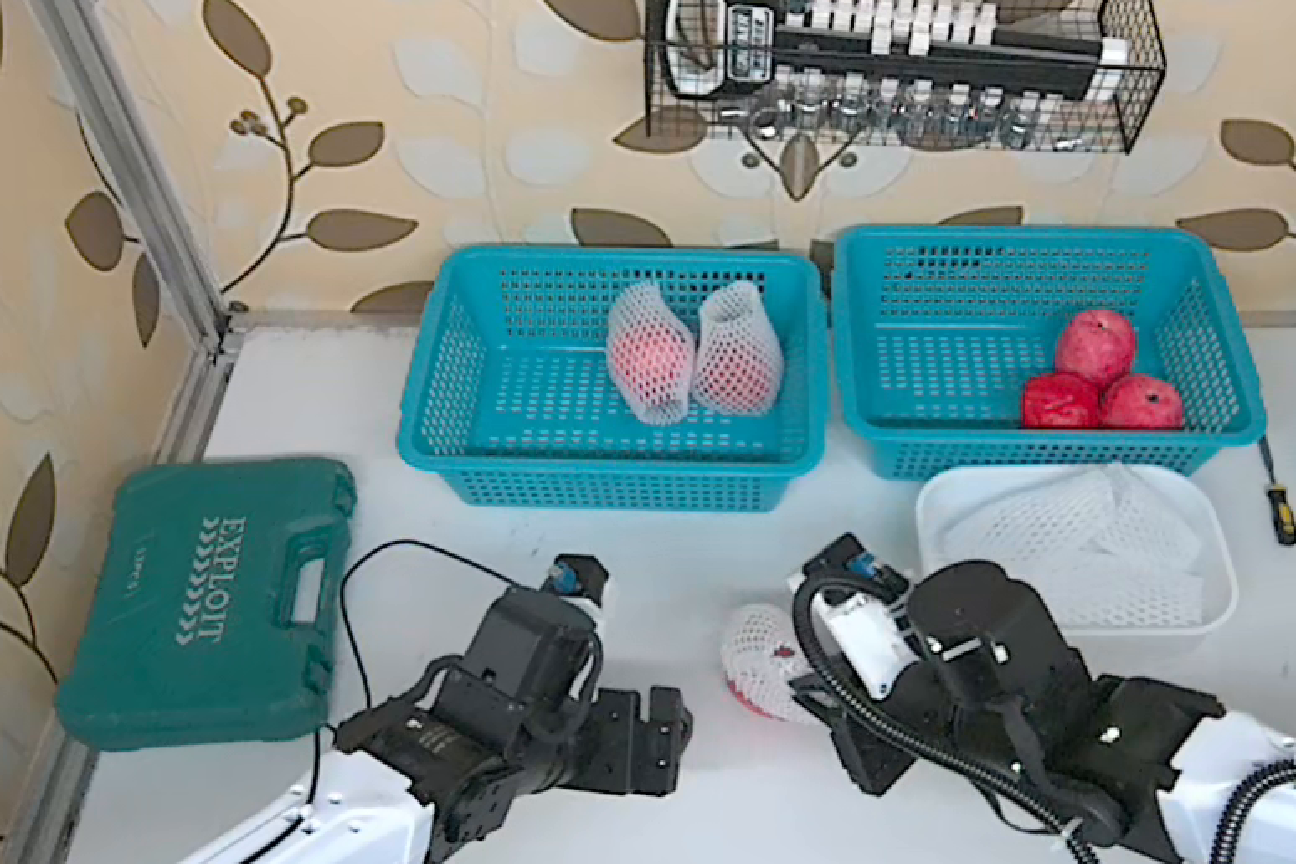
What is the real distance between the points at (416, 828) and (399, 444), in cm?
48.4
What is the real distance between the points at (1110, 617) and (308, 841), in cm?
64.7
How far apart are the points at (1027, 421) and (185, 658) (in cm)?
71.9
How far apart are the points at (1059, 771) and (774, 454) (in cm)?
54.5
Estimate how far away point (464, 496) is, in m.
1.069
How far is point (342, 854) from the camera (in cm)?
54.4
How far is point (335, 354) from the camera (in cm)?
122.1
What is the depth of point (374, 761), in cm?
59.9
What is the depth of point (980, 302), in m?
1.205
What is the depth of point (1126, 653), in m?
0.970
